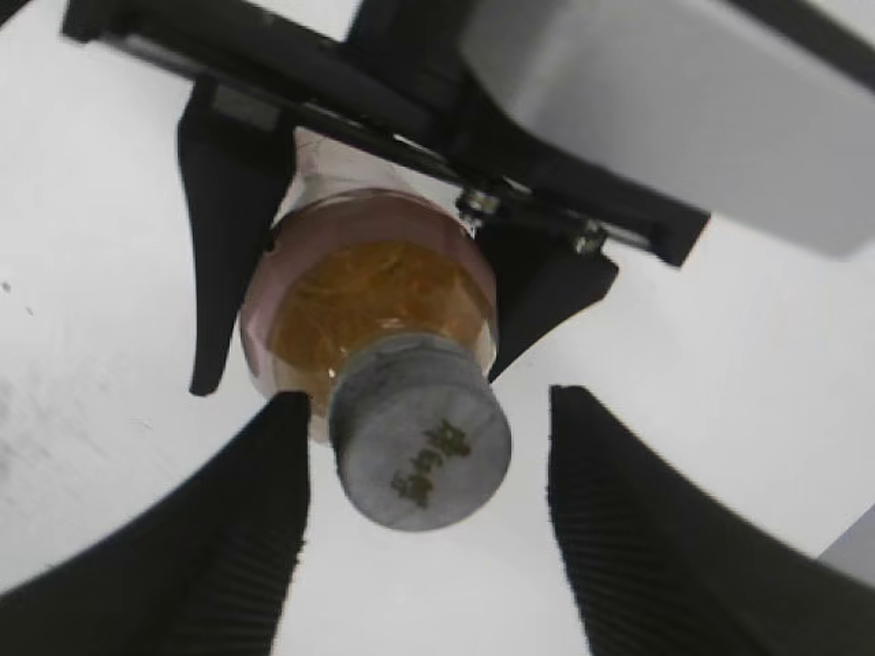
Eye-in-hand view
| the cap at (420,432) vertical alignment error from the gripper's centerline, hand camera (cm; use signs: + is down) | -1 |
